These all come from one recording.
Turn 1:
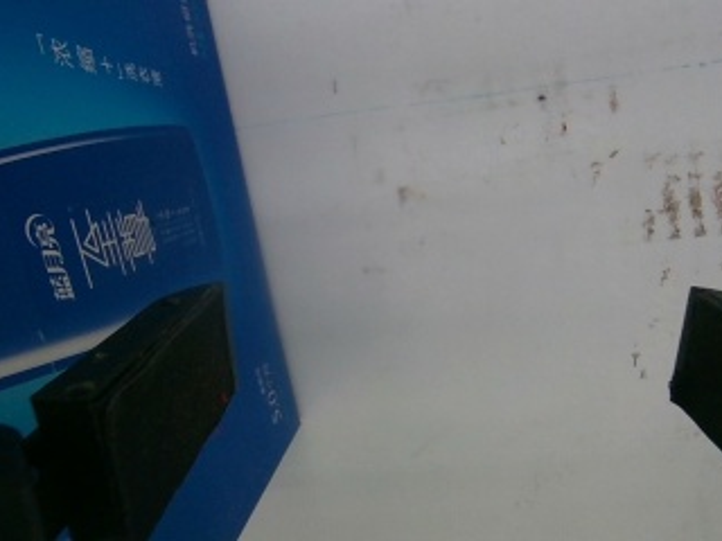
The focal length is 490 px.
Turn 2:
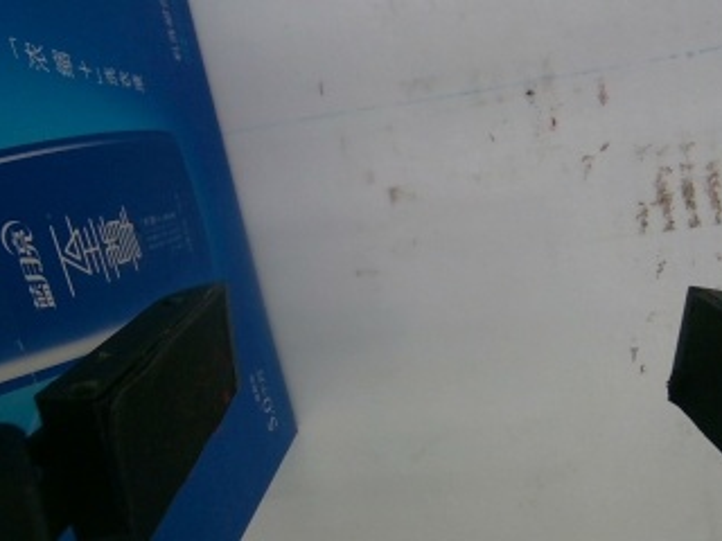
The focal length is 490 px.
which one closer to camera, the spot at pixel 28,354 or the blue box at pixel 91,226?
the spot at pixel 28,354

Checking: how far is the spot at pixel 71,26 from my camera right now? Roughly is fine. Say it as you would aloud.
fifteen centimetres

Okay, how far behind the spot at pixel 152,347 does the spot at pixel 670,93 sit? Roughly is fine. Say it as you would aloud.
thirteen centimetres

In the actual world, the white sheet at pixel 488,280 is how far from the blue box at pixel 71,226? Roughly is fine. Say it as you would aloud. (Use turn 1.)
eighteen centimetres

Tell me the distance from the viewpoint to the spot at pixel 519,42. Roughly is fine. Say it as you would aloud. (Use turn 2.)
twenty-one centimetres

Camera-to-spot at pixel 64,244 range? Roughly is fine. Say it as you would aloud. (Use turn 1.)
thirteen centimetres

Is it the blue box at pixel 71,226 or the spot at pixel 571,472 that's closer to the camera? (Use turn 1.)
the blue box at pixel 71,226

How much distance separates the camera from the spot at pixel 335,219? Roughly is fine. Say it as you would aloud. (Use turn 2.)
twenty-four centimetres

